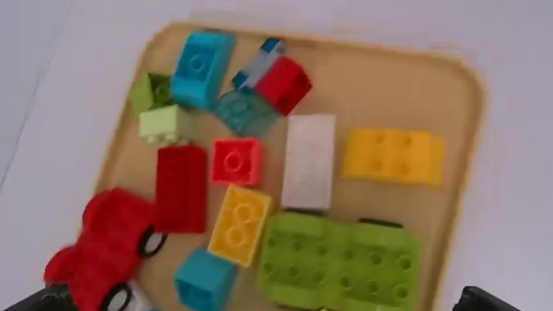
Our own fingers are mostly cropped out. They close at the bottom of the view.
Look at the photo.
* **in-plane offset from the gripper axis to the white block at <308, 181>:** right: 3.0cm, down: 5.2cm
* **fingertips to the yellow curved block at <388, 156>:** 17.2cm
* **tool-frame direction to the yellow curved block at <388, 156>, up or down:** down
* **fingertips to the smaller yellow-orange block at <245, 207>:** 16.9cm
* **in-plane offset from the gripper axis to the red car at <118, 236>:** left: 10.6cm, down: 10.0cm
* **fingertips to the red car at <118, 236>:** 22.0cm
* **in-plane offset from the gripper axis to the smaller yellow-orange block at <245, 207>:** left: 1.1cm, down: 6.8cm
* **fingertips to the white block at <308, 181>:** 17.1cm
